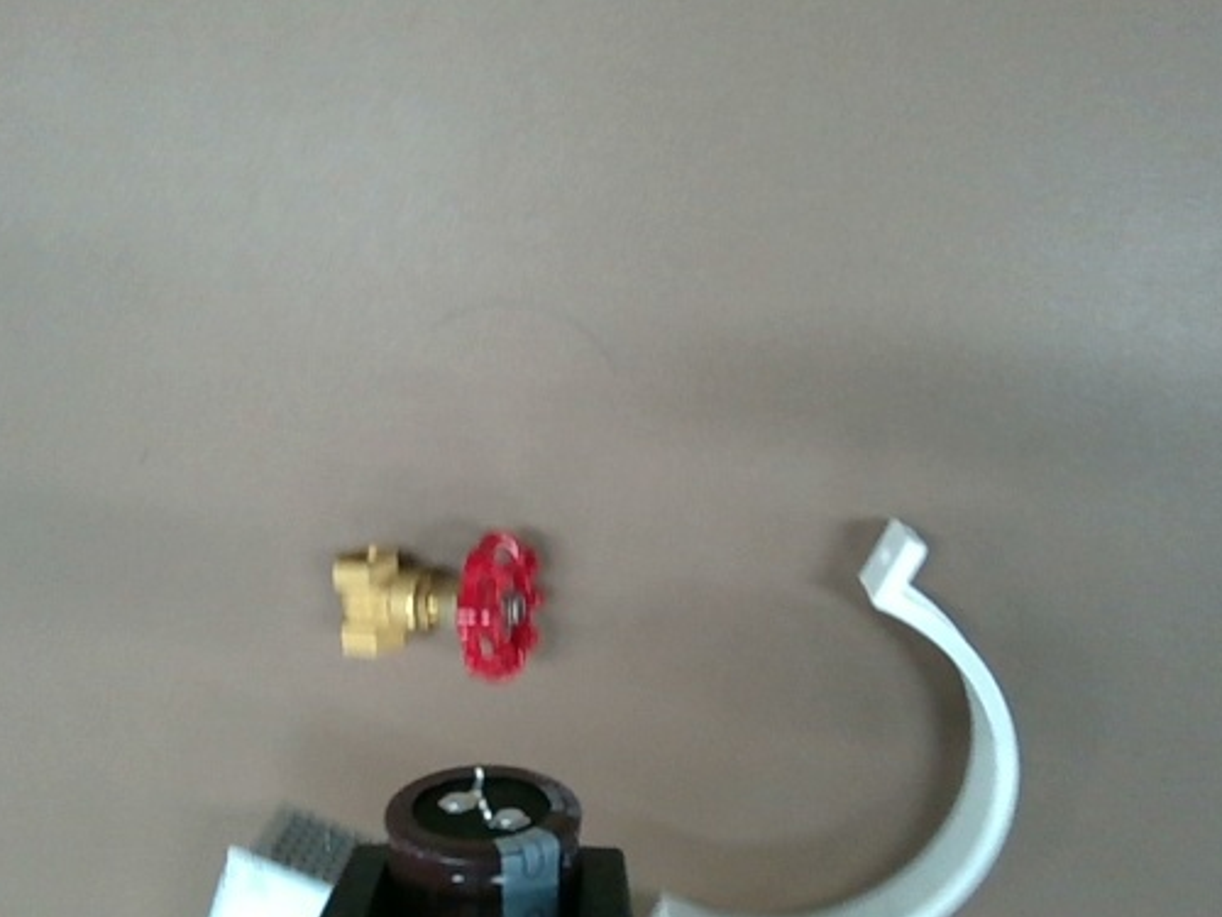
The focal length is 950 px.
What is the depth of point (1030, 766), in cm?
35.7
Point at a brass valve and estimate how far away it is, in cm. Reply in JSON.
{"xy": [397, 600], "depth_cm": 33.3}
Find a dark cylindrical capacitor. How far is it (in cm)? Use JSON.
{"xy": [482, 839], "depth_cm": 13.9}
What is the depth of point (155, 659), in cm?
38.0
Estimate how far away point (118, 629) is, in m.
0.38
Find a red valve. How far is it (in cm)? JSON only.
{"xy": [499, 600], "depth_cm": 31.4}
